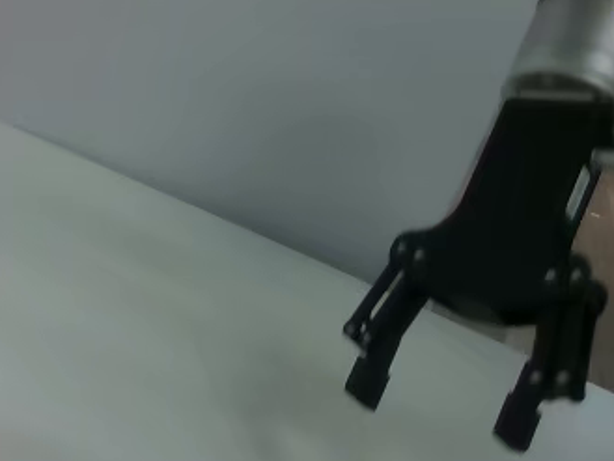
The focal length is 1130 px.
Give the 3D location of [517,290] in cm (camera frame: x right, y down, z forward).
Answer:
(7.8, 2.3, 43.6)

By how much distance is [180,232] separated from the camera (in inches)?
31.78

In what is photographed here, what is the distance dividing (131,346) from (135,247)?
0.154 metres

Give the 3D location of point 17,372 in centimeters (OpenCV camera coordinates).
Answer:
(-13.6, 6.7, 52.5)

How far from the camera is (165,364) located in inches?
23.40

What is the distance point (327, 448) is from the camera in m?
0.576

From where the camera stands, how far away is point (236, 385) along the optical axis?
1.980ft

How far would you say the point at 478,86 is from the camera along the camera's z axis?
0.840m

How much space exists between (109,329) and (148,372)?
4.4cm

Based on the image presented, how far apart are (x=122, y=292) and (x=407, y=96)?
0.291 meters

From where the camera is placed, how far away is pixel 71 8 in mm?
872

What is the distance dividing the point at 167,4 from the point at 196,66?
5.0 cm

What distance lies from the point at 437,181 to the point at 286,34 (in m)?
0.155

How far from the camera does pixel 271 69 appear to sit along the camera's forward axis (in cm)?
86.0

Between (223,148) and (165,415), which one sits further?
(223,148)

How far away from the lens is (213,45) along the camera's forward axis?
86.2 centimetres

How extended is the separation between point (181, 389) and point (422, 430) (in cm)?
14.8

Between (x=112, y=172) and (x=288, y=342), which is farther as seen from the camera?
(x=112, y=172)

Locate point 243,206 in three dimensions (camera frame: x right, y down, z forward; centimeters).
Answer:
(-4.9, -1.9, 88.8)

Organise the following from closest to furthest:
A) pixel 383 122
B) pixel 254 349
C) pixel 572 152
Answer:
pixel 572 152
pixel 254 349
pixel 383 122

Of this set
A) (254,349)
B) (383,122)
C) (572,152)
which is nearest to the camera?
(572,152)

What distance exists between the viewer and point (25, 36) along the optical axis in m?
0.882
